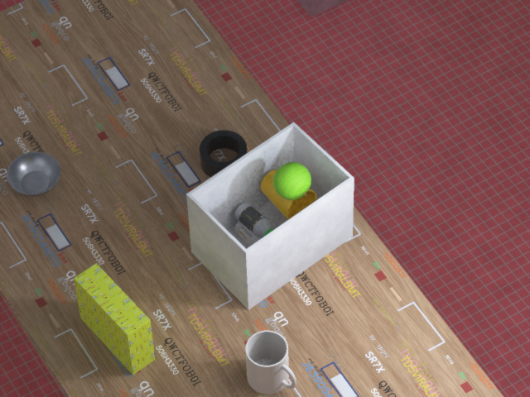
Check whether the width of the bowl is under 0.2 m. True or false?
Answer:
true
Does the roll of tape fit in 0.07 m of space side to side? True or false?
Answer:
false
The bowl seen at x=33, y=174 and the roll of tape seen at x=218, y=143: distance? Use metres. Just the number.
Answer:
0.43
distance camera the bowl
Use metres. Just the number.
Answer:
4.66
